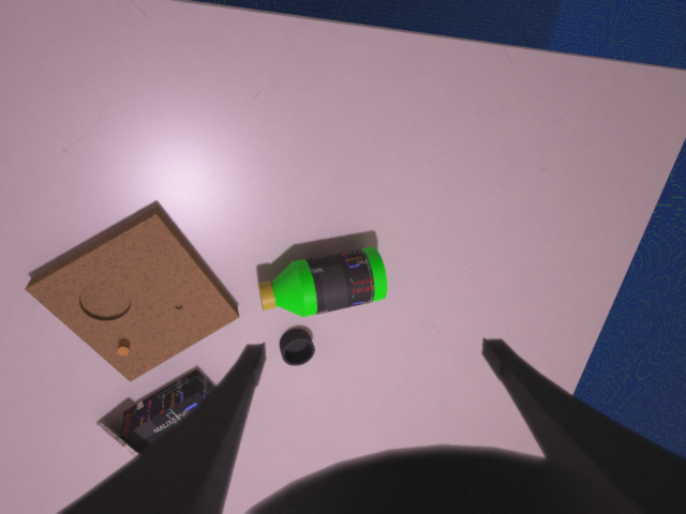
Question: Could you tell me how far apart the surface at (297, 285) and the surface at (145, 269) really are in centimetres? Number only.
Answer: 15

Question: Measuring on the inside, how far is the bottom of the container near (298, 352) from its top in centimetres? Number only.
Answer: 2

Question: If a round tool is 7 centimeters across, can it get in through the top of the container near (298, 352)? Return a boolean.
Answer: false

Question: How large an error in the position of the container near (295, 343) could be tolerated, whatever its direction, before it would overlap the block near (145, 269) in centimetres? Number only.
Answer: 7

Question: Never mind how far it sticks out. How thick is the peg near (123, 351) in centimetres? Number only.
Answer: 1

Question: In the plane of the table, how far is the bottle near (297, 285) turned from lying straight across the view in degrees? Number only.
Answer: 2

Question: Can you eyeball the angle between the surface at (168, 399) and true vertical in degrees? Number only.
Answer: 0

